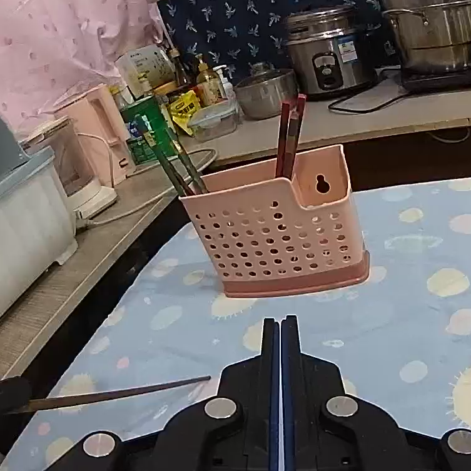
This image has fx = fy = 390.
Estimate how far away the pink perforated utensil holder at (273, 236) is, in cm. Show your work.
Physical span ≈ 16.0 cm
Opposite edges: (258, 162), (290, 294)
Apparent span = √((290 − 258)² + (294 − 162)²) = 136 px
Distance from the camera = focal length × physical span ÷ apparent span = 390 × 16.0 ÷ 136 = 45.9 cm
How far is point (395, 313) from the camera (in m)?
0.373
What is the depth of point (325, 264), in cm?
43.2
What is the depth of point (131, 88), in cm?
121.4
